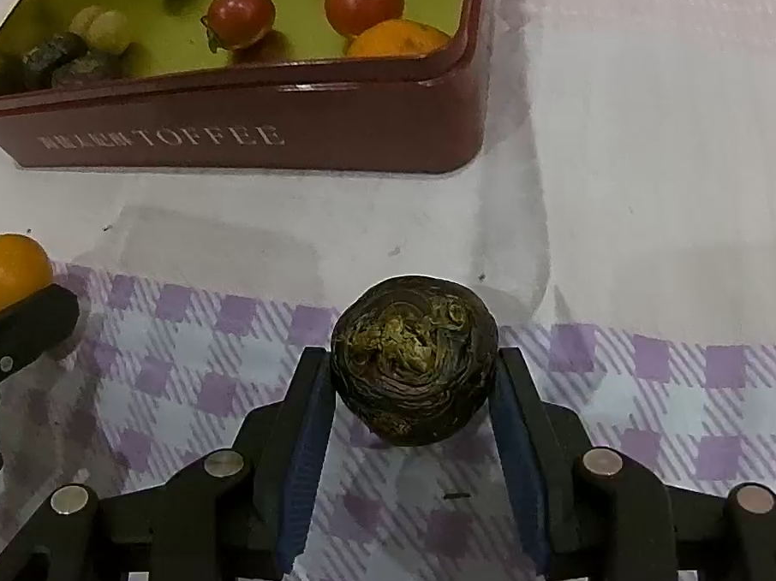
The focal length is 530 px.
from the camera's view, the tin at 260,139 is, relative to the dark wrinkled round fruit at 413,372, on the left.
The vertical direction in the picture that takes the tin at 260,139 to the dark wrinkled round fruit at 413,372 is down.
In distance from the camera, the tin at 260,139 compared with the dark wrinkled round fruit at 413,372 is farther.
